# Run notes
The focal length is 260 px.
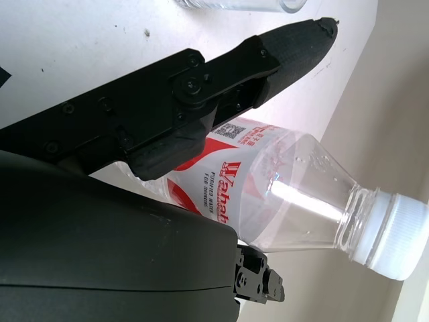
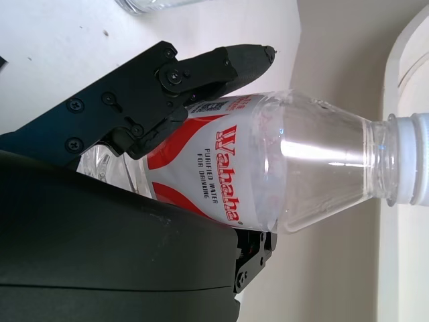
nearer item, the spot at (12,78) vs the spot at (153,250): the spot at (153,250)
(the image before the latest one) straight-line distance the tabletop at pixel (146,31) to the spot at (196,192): 0.116 metres
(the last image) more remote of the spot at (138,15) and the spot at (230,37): the spot at (230,37)
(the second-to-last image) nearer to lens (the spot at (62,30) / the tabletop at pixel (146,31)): the spot at (62,30)
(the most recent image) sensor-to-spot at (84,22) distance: 0.206 metres
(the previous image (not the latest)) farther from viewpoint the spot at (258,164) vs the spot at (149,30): the spot at (149,30)
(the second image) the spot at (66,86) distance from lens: 0.200 metres
